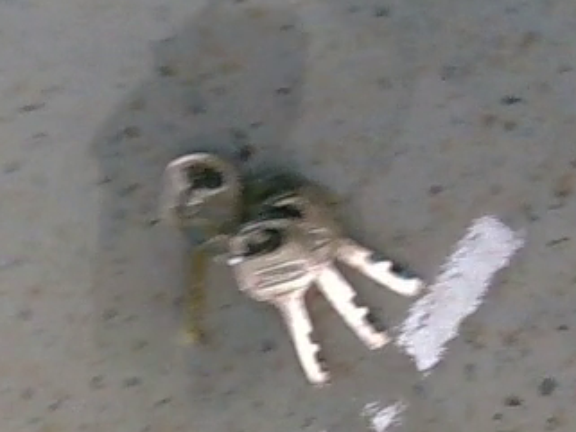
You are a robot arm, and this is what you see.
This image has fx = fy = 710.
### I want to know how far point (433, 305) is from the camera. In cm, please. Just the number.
13.6

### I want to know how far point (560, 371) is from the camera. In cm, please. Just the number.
14.2

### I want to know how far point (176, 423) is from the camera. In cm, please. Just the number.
13.7

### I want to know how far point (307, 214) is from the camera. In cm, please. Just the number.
12.8

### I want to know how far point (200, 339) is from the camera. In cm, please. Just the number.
13.4

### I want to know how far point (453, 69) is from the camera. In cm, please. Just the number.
12.9

